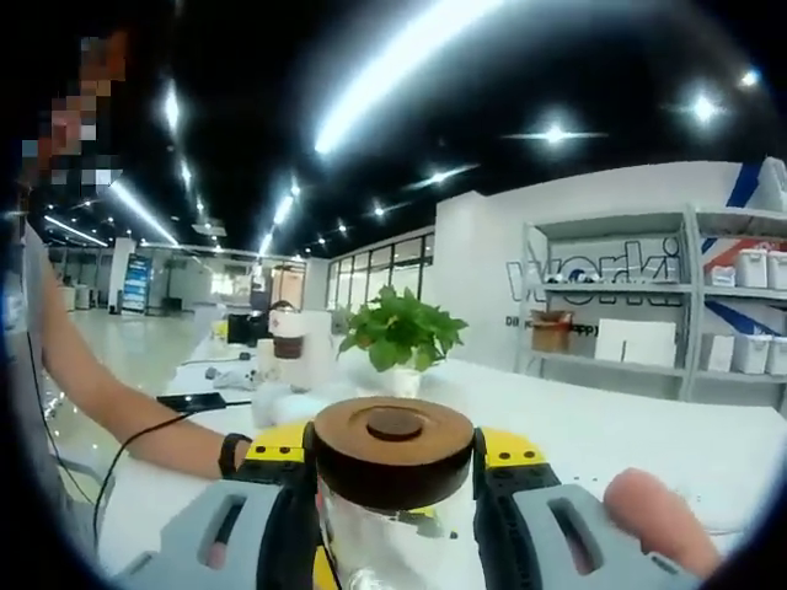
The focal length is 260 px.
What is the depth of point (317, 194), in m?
3.723
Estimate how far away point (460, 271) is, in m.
3.176
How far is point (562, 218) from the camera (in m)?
1.799
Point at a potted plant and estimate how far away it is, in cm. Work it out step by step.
Position in the image: (408, 334)
Endpoints: (362, 306), (435, 362)
Apparent size = sqrt((435 - 362)**2 + (362 - 306)**2) = 92 px
Actual size ~ 26.8 cm
Distance = focal length * actual size / apparent size = 260 * 26.8 / 92 = 75.7 cm
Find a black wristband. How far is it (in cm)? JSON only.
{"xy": [228, 467], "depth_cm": 20.3}
